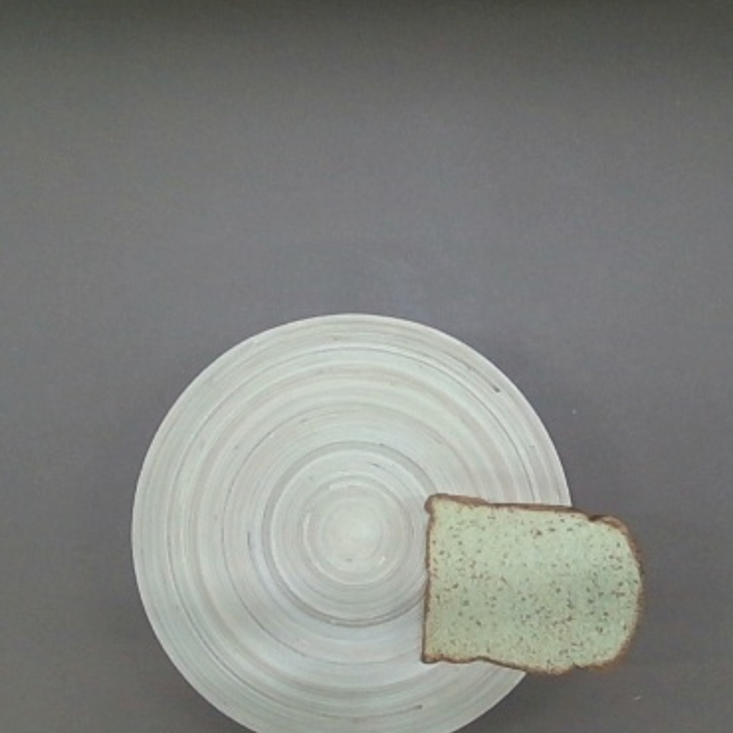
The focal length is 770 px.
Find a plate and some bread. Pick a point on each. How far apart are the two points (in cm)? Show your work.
Plate: pixel (292, 472), depth ≈ 54.3 cm
Bread: pixel (533, 587), depth ≈ 50.1 cm
Offset in the image plane ≈ 17.9 cm
Depth offset = 54.3 − 50.1 = 4.2 cm
Straight-line distance = √(offset in the image plane² + depth offset²) = √(17.9² + 4.2²) = 18.4 cm
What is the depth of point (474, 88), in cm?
53.5
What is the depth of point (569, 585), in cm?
49.4
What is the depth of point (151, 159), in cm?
54.1
